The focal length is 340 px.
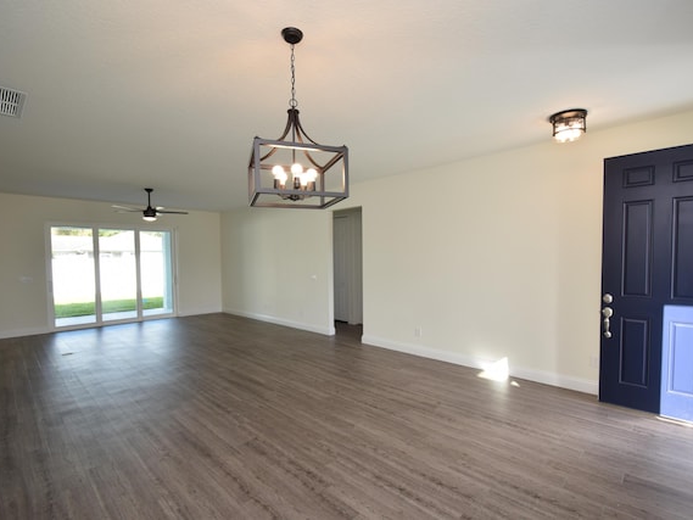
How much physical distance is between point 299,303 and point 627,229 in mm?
5403

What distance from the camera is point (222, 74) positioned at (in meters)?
2.24

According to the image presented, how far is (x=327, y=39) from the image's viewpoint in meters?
1.86

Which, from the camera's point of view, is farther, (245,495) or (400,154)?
(400,154)

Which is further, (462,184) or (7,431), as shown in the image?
(462,184)

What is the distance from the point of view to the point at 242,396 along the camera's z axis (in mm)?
3603

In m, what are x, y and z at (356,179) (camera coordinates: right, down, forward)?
(0.16, -1.29, 5.40)

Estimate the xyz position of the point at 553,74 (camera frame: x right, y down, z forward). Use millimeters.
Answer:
(1404, -1252, 2249)

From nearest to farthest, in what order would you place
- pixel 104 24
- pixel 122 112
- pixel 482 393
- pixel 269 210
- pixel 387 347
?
pixel 104 24 → pixel 122 112 → pixel 482 393 → pixel 387 347 → pixel 269 210

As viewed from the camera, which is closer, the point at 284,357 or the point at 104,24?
the point at 104,24

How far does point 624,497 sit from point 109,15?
12.7ft

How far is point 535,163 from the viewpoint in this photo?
3.74 metres

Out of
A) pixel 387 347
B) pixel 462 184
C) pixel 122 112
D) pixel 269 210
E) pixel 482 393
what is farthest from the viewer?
pixel 269 210

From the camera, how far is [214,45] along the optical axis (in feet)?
6.29

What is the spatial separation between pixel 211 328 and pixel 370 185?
14.8ft

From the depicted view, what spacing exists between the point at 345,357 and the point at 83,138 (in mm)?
3978

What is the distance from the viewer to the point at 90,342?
6.00 meters

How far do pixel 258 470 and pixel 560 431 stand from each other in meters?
2.40

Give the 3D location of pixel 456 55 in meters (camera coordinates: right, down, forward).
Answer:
(0.67, -1.24, 2.02)

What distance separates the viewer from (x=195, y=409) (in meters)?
3.30

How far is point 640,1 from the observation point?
5.23ft

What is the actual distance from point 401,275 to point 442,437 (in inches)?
106

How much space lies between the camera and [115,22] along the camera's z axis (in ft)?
5.67
